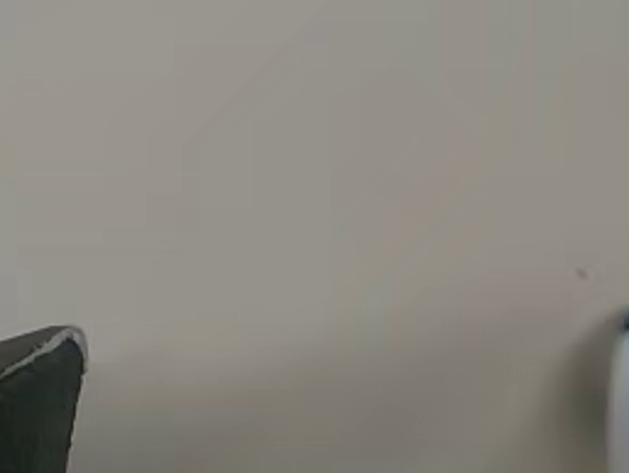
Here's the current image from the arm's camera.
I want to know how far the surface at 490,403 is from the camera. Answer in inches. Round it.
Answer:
5 inches
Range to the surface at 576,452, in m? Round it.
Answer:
0.13 metres
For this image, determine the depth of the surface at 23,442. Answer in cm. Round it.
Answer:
8 centimetres
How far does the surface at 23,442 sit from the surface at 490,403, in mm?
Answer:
71 millimetres
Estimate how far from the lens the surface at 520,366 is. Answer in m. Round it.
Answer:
0.14 metres
